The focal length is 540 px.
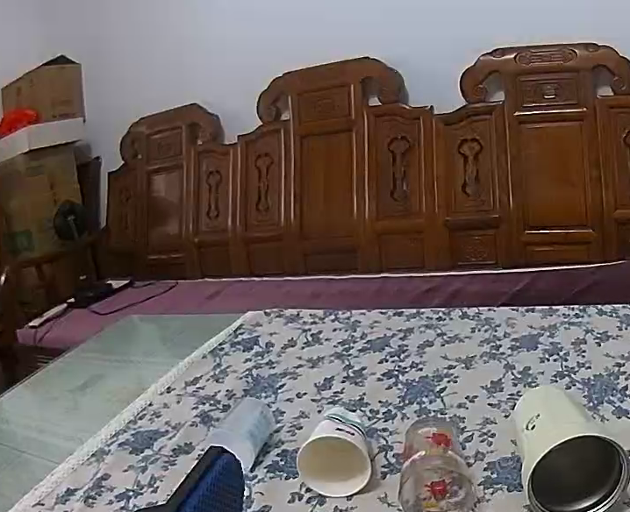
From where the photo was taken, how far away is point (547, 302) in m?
1.155

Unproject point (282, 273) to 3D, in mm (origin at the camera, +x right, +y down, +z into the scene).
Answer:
(-109, 56, 1829)

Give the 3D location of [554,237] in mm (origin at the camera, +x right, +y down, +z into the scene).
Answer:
(667, -60, 1410)

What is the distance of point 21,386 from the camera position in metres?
0.949

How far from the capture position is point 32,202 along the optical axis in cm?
199.0

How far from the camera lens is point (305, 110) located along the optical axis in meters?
1.771

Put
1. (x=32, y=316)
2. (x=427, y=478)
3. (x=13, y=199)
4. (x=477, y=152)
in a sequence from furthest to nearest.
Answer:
(x=13, y=199)
(x=32, y=316)
(x=477, y=152)
(x=427, y=478)

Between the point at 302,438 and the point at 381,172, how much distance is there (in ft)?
3.843

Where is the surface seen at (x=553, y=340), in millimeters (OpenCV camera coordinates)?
(345, 123, 726)

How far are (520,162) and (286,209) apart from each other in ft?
2.555

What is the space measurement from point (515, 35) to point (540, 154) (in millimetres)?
381

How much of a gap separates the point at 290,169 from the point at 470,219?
2.077 feet

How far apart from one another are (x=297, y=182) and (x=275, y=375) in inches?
42.78

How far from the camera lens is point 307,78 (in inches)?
68.78

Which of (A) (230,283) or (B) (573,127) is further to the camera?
(A) (230,283)

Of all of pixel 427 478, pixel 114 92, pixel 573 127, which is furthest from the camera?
pixel 114 92

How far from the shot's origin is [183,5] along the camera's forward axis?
6.404 ft

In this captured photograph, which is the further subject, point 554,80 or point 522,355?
point 554,80

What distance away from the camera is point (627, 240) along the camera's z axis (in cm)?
130.9

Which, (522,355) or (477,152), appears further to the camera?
(477,152)

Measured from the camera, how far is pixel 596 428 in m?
0.373

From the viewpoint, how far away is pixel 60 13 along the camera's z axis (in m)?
2.294

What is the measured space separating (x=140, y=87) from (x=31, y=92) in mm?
546
